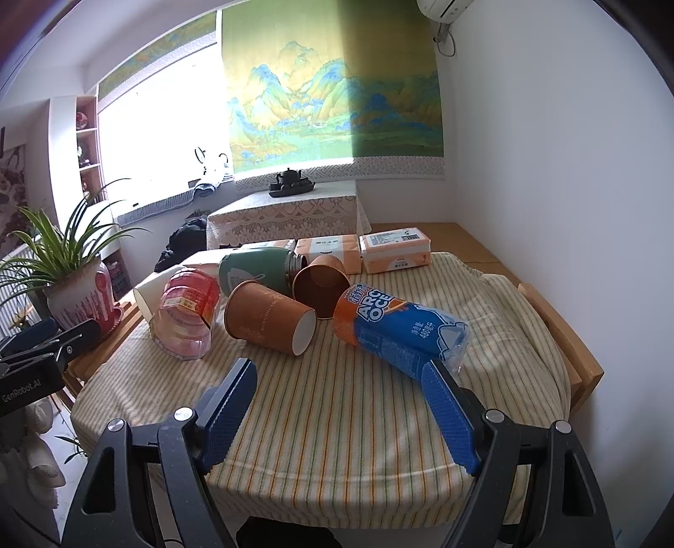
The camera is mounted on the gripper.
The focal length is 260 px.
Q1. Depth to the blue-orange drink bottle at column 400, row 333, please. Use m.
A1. 0.212m

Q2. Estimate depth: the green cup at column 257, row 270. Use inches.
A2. 13.7in

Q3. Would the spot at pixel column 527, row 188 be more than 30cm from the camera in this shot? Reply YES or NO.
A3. YES

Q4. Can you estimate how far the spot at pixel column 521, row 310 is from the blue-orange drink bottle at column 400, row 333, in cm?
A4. 23.8cm

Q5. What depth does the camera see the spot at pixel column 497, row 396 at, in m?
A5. 0.191m

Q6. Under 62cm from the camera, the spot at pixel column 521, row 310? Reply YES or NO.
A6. YES

